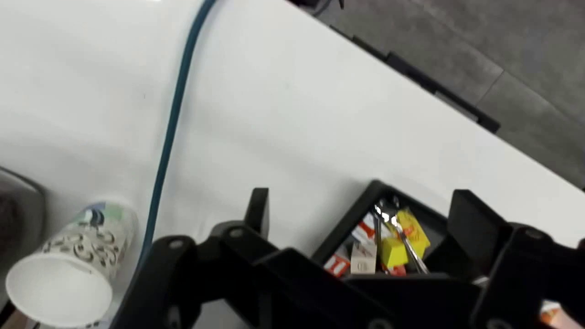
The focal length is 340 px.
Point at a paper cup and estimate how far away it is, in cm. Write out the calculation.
Location: (60, 279)
Edges: (55, 235), (110, 303)
Size in the image = √((110 - 55)² + (303 - 235)²) = 87 px
Real size ≈ 8.1 cm
Depth = focal length × real size / size in the image = 340 × 8.1 / 87 = 31.7 cm
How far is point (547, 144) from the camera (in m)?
1.367
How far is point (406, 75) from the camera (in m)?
0.480
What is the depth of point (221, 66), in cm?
33.9
